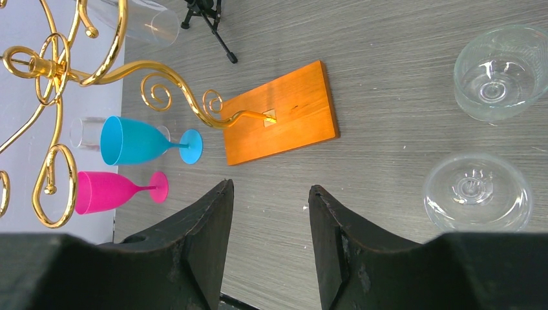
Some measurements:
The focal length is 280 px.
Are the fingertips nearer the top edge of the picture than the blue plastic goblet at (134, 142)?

no

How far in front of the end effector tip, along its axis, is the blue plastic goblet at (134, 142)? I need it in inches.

8.9in

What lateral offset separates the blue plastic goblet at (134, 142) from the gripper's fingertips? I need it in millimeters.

left by 231mm

